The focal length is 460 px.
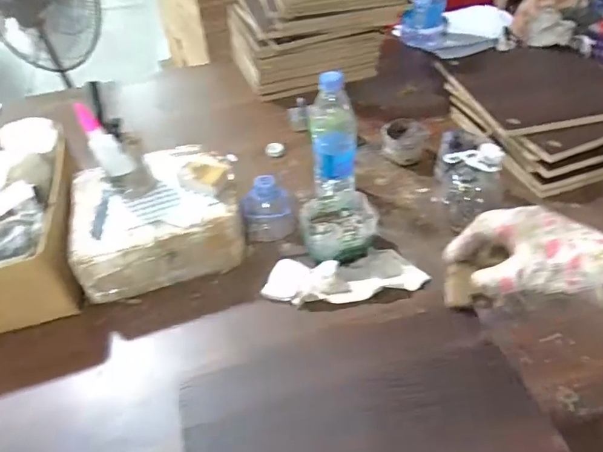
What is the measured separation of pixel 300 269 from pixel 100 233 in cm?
27.0

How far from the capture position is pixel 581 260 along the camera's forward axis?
0.345 metres

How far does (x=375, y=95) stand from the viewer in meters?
1.047

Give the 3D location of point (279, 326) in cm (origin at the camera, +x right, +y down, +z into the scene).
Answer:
(-3.0, 13.5, 61.7)

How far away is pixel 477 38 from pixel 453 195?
647 mm

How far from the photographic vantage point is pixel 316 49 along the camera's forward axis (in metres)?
0.941

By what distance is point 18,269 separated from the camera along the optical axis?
21.09 inches

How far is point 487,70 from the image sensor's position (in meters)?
0.970

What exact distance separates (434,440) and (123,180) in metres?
0.500

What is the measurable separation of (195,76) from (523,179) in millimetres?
1090

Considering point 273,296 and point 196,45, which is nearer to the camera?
point 273,296

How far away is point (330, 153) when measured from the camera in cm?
70.8

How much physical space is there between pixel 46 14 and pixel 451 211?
4.293 feet

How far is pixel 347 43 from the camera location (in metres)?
0.964

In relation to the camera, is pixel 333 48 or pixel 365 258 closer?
pixel 365 258

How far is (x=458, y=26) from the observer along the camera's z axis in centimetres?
119.5

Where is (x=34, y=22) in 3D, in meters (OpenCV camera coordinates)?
(-0.778, -0.593, 1.338)

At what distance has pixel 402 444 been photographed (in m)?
0.382

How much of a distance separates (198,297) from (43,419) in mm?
232

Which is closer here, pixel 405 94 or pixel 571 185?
pixel 571 185

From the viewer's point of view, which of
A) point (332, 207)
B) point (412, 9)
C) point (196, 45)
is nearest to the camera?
point (332, 207)

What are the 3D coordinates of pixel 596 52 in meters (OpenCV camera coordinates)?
(0.707, -0.415, 1.100)

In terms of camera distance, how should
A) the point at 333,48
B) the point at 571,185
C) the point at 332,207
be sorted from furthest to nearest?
the point at 333,48 → the point at 571,185 → the point at 332,207
